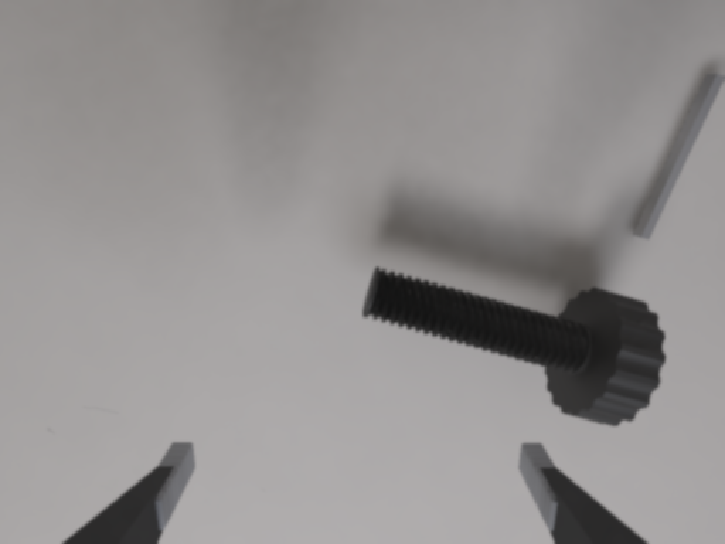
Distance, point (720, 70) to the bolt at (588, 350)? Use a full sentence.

The direct distance between point (720, 70) and the bolt at (588, 350) works out to 11.3 centimeters.

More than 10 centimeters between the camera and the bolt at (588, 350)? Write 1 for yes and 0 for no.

1

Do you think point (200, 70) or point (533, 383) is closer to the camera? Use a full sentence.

Comparing point (200, 70) and point (533, 383), the smaller distance from the camera belongs to point (200, 70).

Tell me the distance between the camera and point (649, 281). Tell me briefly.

From the lens, point (649, 281) is about 18.6 centimeters away.

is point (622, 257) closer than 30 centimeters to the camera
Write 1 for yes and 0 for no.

1

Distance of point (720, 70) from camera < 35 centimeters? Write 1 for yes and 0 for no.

1

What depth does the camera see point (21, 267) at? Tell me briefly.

Point (21, 267) has a depth from the camera of 18.8 centimeters.

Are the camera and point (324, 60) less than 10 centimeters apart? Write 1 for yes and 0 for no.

0

